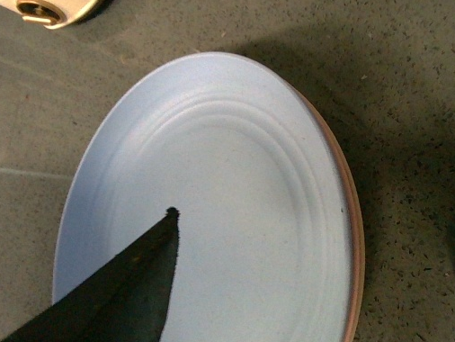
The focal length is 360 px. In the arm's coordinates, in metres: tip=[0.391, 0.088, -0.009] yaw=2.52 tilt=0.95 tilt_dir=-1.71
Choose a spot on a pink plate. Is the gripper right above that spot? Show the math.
Pink plate: pixel (351, 221)
Spot straight below the gripper: (394, 235)
Offset right in the picture ≈ -0.008 m
Offset up in the picture ≈ 0.005 m
Picture right, in the arm's axes = (cos(yaw), sin(yaw)) = (cos(2.52), sin(2.52)) = (-0.813, 0.582)
Picture up, in the arm's axes = (-sin(yaw), cos(yaw)) = (-0.582, -0.813)
Move = offset right × picture right + offset up × picture up = -0.008 × (-0.813, 0.582) + 0.005 × (-0.582, -0.813) = (0.004, -0.009) m
Target = tip + move = (0.391, 0.088) + (0.004, -0.009) = (0.395, 0.079) m
Length of the move = √(0.004² + (-0.009)²) = 0.010 m
Lined up (within 0.02 m)? 0.010 < 0.02, so yes
